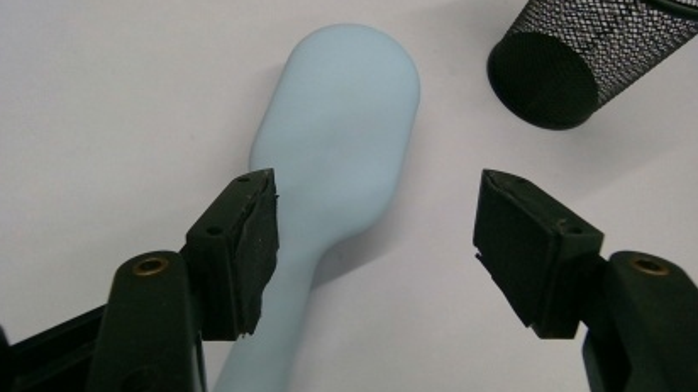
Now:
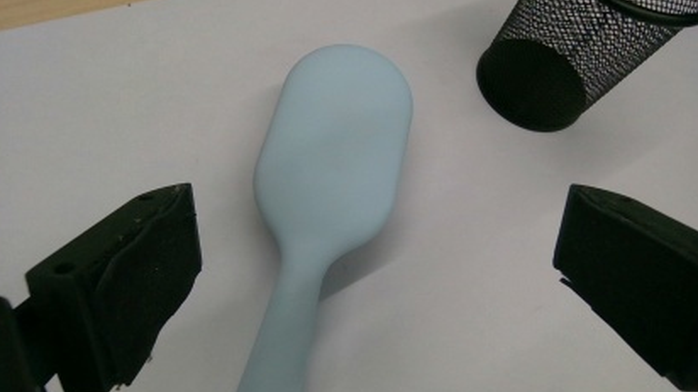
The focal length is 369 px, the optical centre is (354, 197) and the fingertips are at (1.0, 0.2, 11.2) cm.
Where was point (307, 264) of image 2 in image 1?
[302, 249]
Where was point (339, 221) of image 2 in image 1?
[338, 207]
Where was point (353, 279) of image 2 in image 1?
[347, 268]
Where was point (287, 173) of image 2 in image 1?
[285, 154]
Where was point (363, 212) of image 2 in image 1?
[362, 200]
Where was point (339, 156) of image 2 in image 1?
[341, 141]
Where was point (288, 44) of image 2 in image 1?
[294, 23]
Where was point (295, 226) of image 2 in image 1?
[293, 209]
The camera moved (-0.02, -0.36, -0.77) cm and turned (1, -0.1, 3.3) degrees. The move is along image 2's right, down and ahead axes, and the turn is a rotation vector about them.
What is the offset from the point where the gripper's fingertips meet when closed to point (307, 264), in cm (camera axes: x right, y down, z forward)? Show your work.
Same point in image 1: (302, 249)
Lens distortion: small
Without the rotation = (302, 249) rotated by (-1, 0.1, -3.3) degrees = (306, 258)
Parallax in y = 258 - 264 = -6 px, too small to triangulate
Depth ≈ 16.8 cm
Right of the camera = (x - centre x) × depth / focal length = (307 - 354) × 16.8 / 369 = -2.1 cm
Down from the camera = (y - centre y) × depth / focal length = (264 - 197) × 16.8 / 369 = 3.1 cm
Offset = (right, down, depth) - fingertips = (-2.1, 3.1, 16.8) - (1.0, 0.2, 11.2) = (-3.1, 2.9, 5.6) cm
Between the fingers? no
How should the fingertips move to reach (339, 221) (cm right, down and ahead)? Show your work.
Same point in image 1: (338, 207)
Lens distortion: small
Without the rotation = (338, 207) rotated by (-1, 0.1, -3.3) degrees = (339, 214)
Parallax in y = 214 - 221 = -7 px, too small to triangulate
Depth ≈ 17.4 cm
Right of the camera = (x - centre x) × depth / focal length = (339 - 354) × 17.4 / 369 = -0.7 cm
Down from the camera = (y - centre y) × depth / focal length = (221 - 197) × 17.4 / 369 = 1.1 cm
Offset = (right, down, depth) - fingertips = (-0.7, 1.1, 17.4) - (1.0, 0.2, 11.2) = (-1.7, 0.9, 6.2) cm
Between the fingers? no
